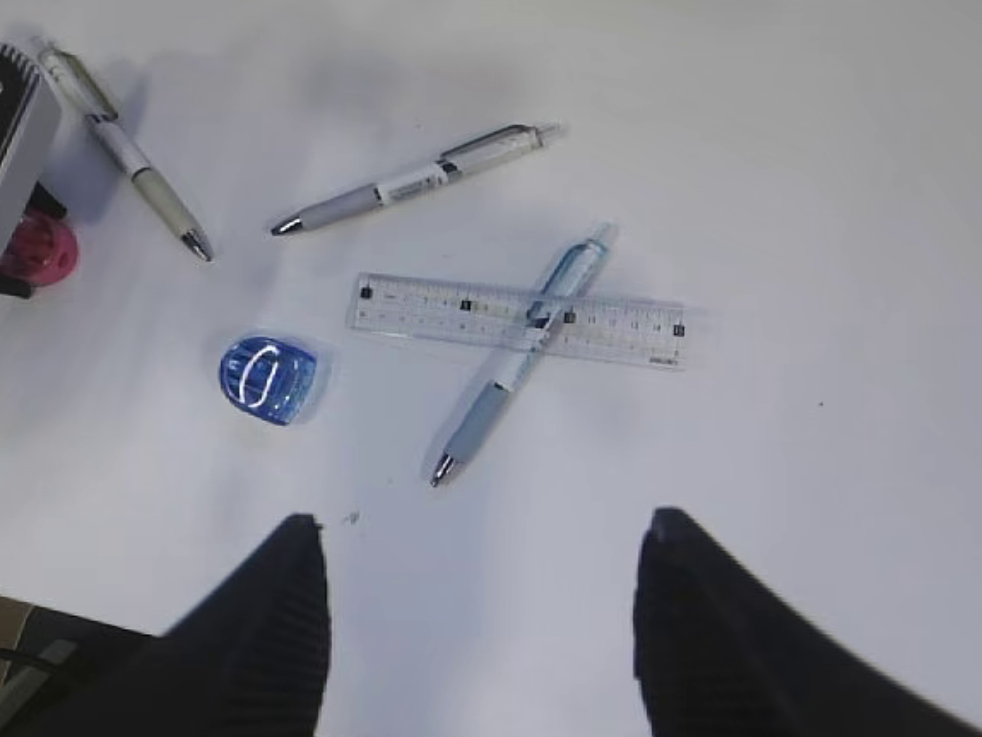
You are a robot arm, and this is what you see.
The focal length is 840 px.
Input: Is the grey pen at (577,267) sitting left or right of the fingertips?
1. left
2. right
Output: 2.
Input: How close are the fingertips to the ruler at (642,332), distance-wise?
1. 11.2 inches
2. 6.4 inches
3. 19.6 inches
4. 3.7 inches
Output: 1.
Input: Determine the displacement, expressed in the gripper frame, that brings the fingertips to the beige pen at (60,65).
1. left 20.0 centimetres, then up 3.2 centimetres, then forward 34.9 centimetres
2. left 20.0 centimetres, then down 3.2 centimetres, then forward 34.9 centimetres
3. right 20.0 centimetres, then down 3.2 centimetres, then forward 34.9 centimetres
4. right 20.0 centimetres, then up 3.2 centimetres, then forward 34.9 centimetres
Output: 1.
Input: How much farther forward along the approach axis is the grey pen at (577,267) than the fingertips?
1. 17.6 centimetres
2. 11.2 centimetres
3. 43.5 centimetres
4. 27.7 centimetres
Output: 4.
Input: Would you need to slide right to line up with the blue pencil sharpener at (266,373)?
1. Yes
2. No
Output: 2.
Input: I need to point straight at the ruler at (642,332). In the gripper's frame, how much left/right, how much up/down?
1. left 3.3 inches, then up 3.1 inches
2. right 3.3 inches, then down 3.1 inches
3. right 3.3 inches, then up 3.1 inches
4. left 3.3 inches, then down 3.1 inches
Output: 2.
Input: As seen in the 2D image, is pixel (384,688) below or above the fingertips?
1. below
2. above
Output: 1.
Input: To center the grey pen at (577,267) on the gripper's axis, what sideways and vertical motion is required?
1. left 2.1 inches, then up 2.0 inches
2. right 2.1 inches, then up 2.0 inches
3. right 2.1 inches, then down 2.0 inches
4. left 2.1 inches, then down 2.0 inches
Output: 3.
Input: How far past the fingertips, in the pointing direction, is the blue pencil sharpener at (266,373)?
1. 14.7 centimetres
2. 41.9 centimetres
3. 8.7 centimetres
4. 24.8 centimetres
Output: 4.
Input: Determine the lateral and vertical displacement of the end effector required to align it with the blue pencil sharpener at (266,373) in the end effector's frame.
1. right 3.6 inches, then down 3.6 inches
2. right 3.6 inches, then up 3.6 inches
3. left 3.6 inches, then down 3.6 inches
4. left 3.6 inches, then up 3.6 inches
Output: 3.
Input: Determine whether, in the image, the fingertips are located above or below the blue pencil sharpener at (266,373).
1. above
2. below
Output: 2.
